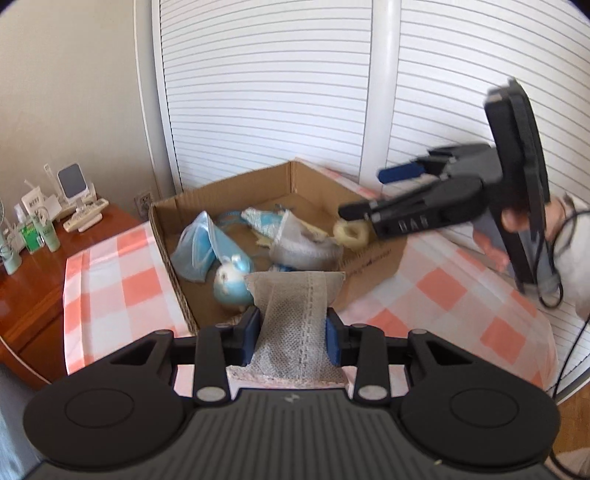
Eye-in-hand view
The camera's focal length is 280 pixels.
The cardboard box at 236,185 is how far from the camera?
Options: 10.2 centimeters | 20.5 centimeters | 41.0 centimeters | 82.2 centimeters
41.0 centimeters
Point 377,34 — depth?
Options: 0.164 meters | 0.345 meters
0.345 meters
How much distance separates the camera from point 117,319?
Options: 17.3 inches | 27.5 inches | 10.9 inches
10.9 inches
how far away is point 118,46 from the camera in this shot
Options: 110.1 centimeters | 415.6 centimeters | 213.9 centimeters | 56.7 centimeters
56.7 centimeters
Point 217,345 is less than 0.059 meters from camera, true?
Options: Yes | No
No
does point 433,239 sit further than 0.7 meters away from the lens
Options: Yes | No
No
